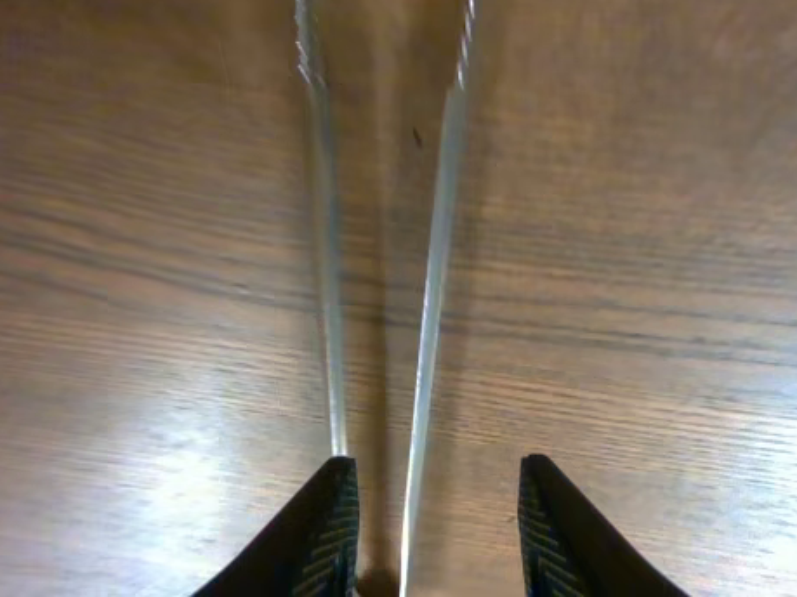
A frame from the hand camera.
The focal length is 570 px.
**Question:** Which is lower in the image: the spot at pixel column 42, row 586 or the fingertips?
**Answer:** the spot at pixel column 42, row 586

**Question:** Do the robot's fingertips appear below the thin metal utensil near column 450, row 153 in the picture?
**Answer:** yes

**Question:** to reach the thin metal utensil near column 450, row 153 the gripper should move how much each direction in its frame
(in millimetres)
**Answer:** 3 mm to the right; 39 mm up; 75 mm forward

